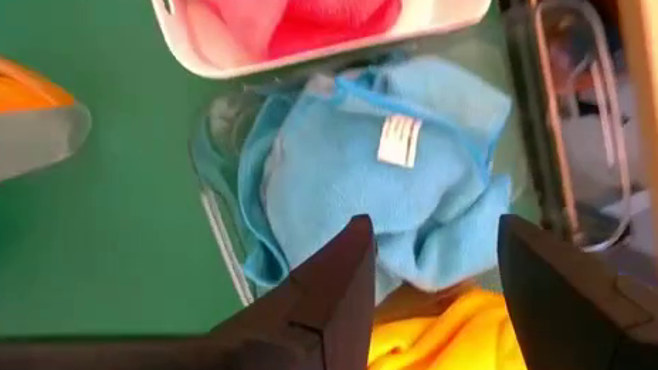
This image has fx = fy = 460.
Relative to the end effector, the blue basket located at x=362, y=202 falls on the left.
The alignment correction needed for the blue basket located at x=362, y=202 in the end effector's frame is 2.6 centimeters to the left and 5.3 centimeters down.
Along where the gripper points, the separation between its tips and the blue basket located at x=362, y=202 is 13.8 centimeters.
